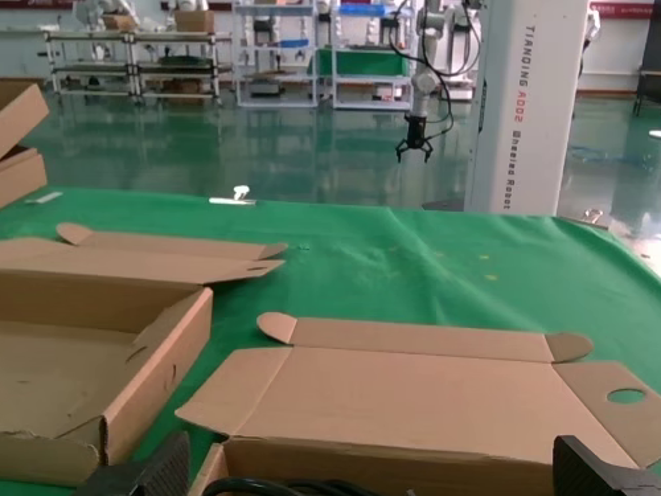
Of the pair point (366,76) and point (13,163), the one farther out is point (366,76).
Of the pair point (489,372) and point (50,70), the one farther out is point (50,70).
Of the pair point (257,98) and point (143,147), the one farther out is point (257,98).
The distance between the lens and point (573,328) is 0.49 m.
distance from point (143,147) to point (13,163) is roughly 3.25 m
